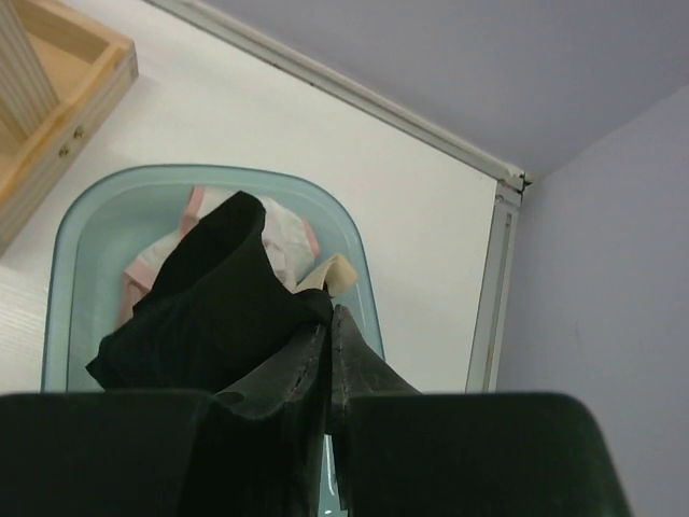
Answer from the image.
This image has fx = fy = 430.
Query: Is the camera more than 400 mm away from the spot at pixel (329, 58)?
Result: yes
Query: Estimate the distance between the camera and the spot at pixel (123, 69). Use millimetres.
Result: 419 mm
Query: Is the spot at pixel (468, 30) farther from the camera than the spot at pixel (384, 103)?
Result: no
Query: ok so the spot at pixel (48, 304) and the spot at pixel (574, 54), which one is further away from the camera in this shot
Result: the spot at pixel (574, 54)
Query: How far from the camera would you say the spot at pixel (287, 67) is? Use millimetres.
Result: 543 mm
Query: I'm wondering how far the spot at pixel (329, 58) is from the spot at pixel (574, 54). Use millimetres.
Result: 289 mm
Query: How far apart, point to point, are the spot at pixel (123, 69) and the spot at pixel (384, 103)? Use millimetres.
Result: 318 mm
